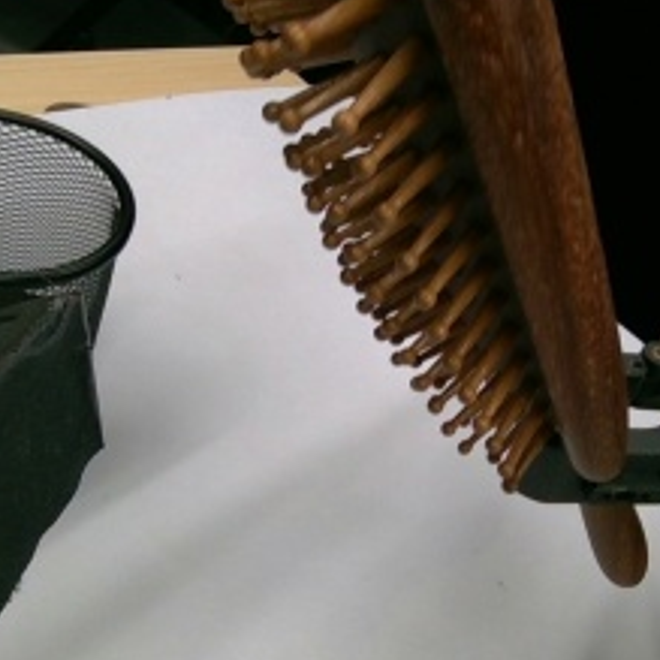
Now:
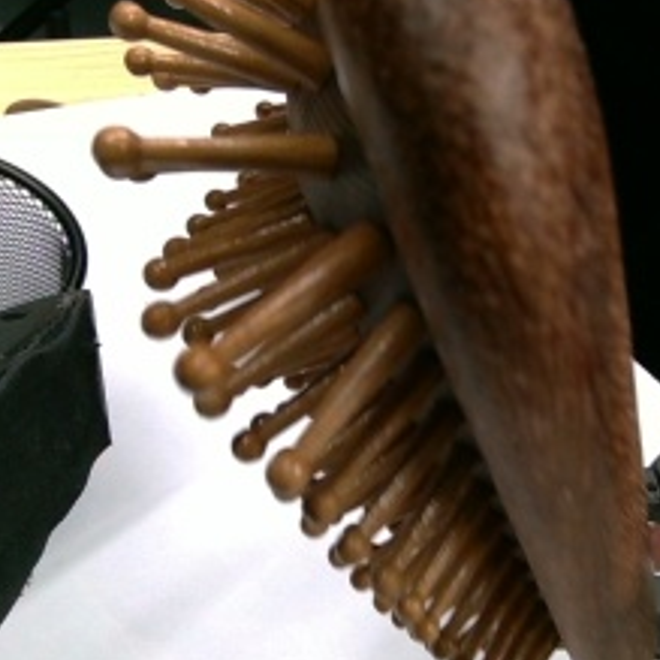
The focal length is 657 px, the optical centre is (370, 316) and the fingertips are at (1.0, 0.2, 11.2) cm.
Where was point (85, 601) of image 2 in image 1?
[130, 532]
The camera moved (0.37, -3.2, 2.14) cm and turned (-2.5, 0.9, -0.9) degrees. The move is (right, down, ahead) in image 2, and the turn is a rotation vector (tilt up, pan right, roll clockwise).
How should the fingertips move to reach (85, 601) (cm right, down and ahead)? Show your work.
Same point in image 1: (130, 532)
Lens distortion: small
Corrected for the turn = (130, 532) rotated by (2.5, -0.9, 0.9) degrees = (118, 498)
Shift in y = 498 - 601 = -103 px
Pixels from centre = 498 - 316 = 182 px
Depth = (focal length · move down - pixels from centre · move ahead) / shift = (657 · (-3.2) - 182 · 2.14) / (-103) = (-2102.4 - 389.48) / (-103) = -2491.88 / (-103) = 24.2 cm
Right of the camera = (x - centre x) · depth / focal length = (85 - 370) · 24.2 / 657 = -10.5 cm
Down from the camera = (y - centre y) · depth / focal length = (601 - 316) · 24.2 / 657 = 10.5 cm
Offset = (right, down, depth) - fingertips = (-10.5, 10.5, 24.2) - (1.0, 0.2, 11.2) = (-11.5, 10.3, 13.0) cm
Is that point where the fingertips would close? no
